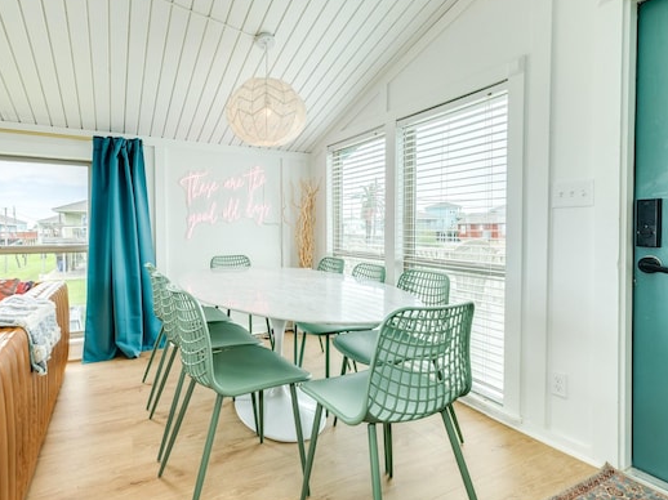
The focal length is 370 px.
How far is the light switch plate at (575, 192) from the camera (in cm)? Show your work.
Edge pixels: (551, 195), (593, 193)
Actual size ≈ 20.5 cm
Size in the image = sqrt((593 - 551)^2 + (195 - 193)^2) = 42 px
Distance = focal length * actual size / size in the image = 370 * 20.5 / 42 = 180.6 cm
